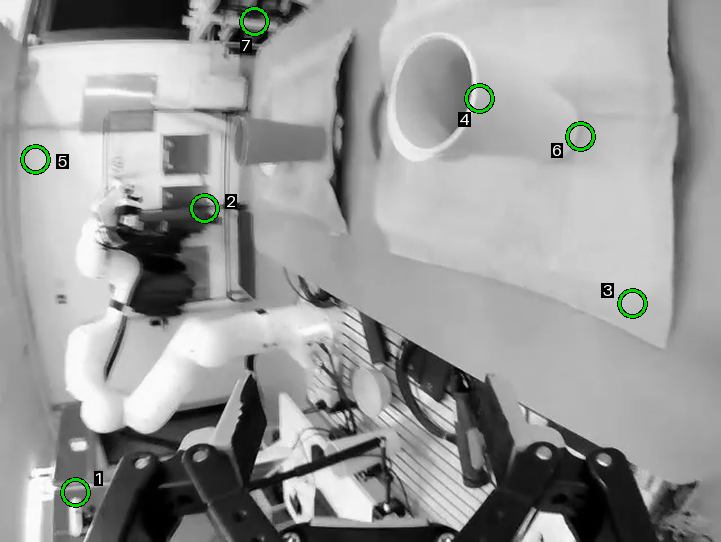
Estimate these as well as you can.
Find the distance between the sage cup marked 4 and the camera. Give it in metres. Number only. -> 0.24
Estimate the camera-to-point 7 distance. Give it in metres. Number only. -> 2.61
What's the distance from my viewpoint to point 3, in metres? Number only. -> 0.31
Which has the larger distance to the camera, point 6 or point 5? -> point 5
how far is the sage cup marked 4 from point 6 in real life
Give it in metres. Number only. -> 0.15
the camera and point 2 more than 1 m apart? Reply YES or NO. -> YES
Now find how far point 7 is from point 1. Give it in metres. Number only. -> 4.25
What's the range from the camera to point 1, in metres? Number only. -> 2.64
